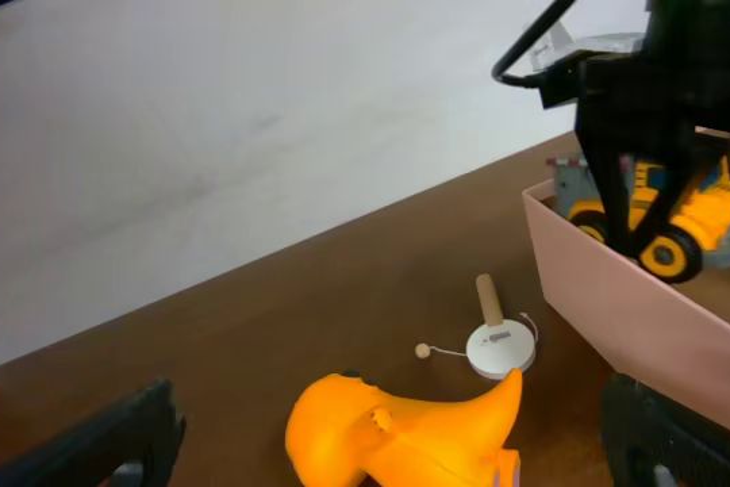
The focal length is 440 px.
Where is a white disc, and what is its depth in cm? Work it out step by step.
Pixel: (502, 344)
Opposite edges: (469, 361), (533, 336)
Span in pixels = sqrt((533 - 469)^2 + (361 - 336)^2) = 69 px
Physical span ≈ 5.0 cm
Depth = focal length * physical span / span in pixels = 440 * 5.0 / 69 = 31.9 cm
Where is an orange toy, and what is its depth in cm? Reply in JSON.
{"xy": [362, 432], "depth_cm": 23.6}
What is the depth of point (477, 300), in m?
0.390
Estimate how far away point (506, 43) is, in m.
0.573
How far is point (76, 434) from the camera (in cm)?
6.9
